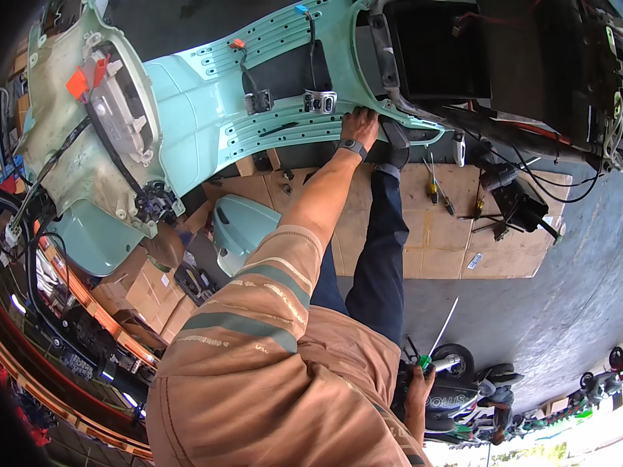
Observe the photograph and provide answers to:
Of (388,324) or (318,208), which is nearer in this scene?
(318,208)

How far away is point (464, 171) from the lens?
894 millimetres

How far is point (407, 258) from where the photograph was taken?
50.45 inches

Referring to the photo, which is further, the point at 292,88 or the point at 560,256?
the point at 560,256

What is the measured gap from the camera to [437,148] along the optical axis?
870mm

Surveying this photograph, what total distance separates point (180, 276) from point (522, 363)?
4.197 meters

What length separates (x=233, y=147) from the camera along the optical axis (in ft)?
2.266

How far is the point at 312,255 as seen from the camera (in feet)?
0.899

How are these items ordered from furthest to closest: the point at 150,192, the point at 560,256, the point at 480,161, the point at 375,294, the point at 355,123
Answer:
the point at 560,256, the point at 480,161, the point at 375,294, the point at 355,123, the point at 150,192

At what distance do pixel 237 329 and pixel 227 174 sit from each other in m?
1.252

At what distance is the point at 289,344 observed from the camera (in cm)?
18.6

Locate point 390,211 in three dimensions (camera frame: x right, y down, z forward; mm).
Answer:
(267, -75, 789)

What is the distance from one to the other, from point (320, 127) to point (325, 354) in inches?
21.95

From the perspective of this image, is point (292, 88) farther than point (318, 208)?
Yes

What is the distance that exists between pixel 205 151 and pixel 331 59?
41.1 centimetres

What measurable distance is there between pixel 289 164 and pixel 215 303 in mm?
1052

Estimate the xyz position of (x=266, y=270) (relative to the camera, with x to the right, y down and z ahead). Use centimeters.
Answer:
(-4.4, 3.7, 23.3)

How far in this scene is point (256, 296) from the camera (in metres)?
0.203

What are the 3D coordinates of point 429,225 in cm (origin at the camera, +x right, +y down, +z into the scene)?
(59.3, -4.1, 110.6)

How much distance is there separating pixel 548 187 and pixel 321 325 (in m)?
1.241

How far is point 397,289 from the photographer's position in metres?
0.601

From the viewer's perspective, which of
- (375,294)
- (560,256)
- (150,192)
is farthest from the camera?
(560,256)

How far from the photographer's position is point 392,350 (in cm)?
48.1
